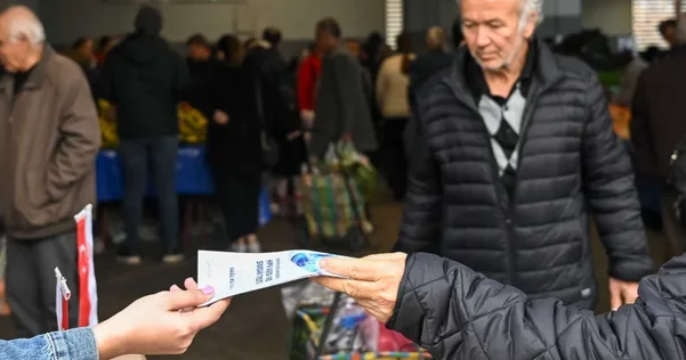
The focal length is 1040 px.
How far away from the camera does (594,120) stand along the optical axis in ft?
9.33

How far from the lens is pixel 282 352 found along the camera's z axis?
5.30 metres

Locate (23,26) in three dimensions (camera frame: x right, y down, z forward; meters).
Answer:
(-1.32, -0.63, 4.16)

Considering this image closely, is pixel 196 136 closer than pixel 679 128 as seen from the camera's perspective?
No

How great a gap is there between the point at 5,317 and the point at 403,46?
18.1 feet

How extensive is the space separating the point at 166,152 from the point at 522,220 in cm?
486

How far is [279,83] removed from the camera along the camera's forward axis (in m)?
9.10

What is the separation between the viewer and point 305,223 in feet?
28.7

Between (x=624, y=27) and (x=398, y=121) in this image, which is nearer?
(x=398, y=121)

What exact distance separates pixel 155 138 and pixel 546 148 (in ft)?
15.8

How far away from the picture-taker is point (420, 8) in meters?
19.5

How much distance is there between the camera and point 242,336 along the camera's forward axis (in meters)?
5.56

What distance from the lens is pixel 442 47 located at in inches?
364

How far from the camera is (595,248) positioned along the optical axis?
7.95 m

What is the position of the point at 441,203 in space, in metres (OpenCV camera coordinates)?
(0.28, 0.07, 3.03)

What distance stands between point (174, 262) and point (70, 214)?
325 cm

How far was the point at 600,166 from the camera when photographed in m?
2.86

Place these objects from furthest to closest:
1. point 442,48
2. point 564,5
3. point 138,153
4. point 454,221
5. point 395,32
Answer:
point 395,32
point 564,5
point 442,48
point 138,153
point 454,221

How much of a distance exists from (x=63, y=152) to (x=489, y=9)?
207cm

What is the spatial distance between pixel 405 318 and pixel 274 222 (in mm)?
7883

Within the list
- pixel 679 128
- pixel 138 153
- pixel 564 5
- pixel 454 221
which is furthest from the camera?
pixel 564 5

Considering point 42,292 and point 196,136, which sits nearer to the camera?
point 42,292

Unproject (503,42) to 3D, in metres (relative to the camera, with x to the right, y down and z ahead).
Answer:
(0.42, -0.36, 2.79)
